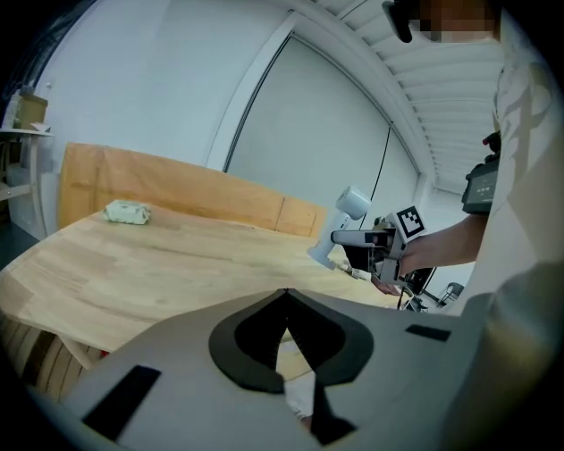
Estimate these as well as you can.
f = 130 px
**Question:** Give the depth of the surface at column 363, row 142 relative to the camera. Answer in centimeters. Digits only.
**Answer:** 123.5

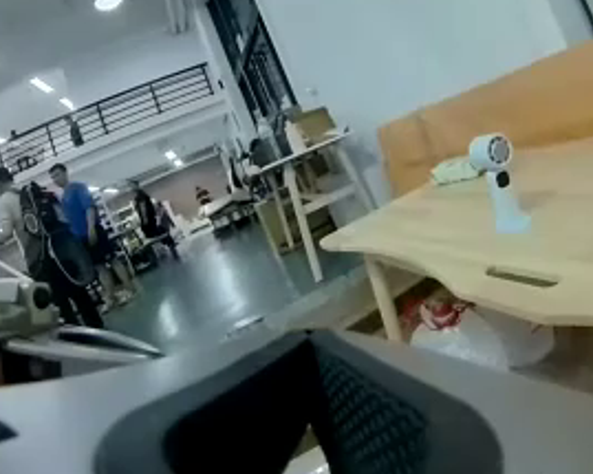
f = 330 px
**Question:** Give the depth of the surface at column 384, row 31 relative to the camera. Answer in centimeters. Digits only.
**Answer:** 146.7

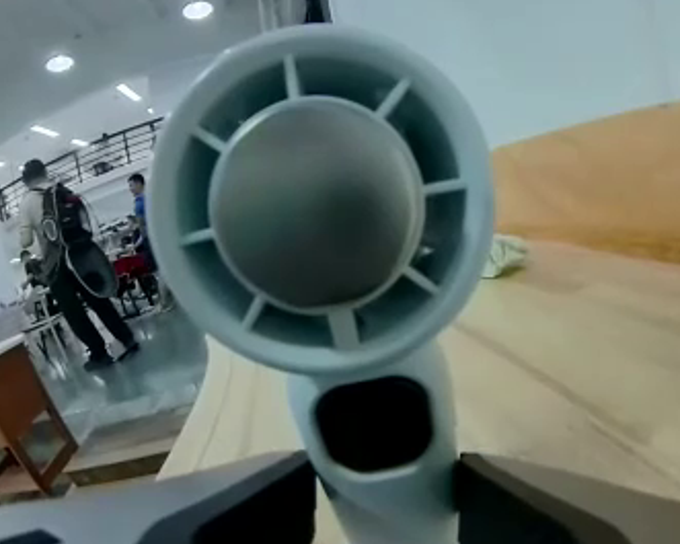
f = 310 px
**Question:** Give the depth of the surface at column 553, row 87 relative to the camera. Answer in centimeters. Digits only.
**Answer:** 60.5

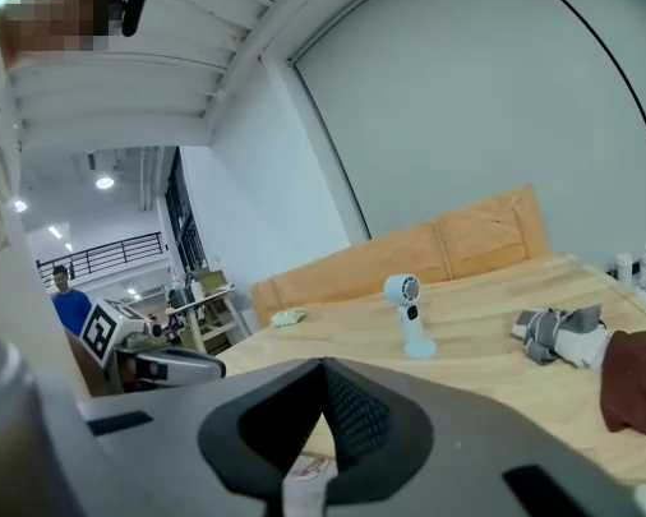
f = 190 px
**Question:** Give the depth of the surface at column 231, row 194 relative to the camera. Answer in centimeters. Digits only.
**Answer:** 170.5

